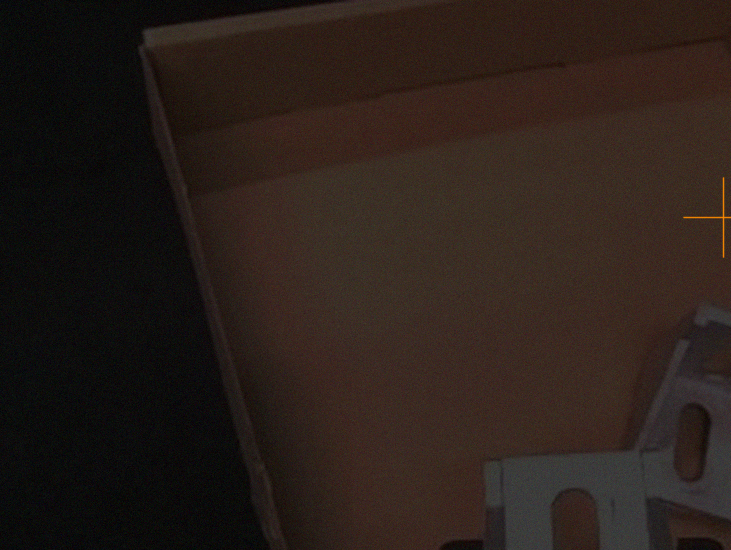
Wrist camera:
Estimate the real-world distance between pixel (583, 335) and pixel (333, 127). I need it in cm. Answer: about 9.7 cm
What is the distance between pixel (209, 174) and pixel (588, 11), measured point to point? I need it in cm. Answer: about 12.6 cm
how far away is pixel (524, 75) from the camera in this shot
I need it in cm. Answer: about 31.4 cm
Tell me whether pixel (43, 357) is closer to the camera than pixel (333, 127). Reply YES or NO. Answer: YES
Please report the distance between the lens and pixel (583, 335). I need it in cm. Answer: about 27.7 cm
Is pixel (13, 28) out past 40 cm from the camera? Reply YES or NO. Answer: NO
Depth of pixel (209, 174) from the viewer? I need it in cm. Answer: about 28.4 cm
